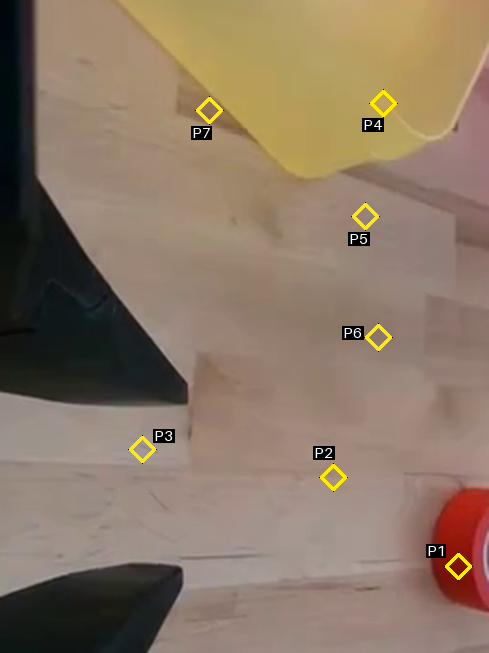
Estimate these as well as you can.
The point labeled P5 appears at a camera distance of 11 in.
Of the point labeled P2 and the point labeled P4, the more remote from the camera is the point labeled P2.
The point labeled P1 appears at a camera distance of 10 in.
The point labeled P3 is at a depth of 8 in.
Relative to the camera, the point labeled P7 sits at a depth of 10 in.
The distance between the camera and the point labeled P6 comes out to 11 in.
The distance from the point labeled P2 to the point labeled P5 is 5 in.
